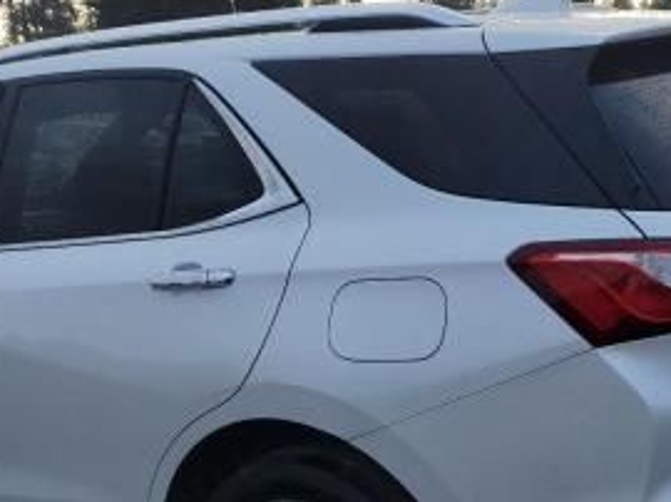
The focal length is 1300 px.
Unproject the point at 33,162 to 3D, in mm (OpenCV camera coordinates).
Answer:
(-866, -253, 3719)

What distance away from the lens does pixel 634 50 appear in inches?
123

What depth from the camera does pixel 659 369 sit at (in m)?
2.67

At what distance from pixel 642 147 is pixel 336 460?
968 millimetres

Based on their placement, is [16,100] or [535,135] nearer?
[535,135]

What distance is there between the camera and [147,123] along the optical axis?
3.49 meters

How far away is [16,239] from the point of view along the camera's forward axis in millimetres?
3655

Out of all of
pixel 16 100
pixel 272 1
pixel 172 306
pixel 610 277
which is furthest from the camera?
pixel 272 1

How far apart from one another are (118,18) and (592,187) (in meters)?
64.1

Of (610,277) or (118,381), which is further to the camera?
(118,381)

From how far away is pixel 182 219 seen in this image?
3.31 meters

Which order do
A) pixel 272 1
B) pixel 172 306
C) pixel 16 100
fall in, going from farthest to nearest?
pixel 272 1, pixel 16 100, pixel 172 306

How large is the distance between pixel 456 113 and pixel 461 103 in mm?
27

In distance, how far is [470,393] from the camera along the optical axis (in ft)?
9.04

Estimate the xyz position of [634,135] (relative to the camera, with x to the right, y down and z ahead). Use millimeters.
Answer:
(650, -248, 2911)

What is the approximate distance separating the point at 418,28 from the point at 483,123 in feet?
1.35

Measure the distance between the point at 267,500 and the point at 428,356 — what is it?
0.59 m

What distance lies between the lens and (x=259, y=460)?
10.2 ft

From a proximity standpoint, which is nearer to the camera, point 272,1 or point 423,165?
point 423,165

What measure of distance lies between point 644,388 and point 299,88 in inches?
45.2

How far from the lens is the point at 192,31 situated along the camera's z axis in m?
3.65

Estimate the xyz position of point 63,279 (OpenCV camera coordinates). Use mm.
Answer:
(-728, 75, 3445)

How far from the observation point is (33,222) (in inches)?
144
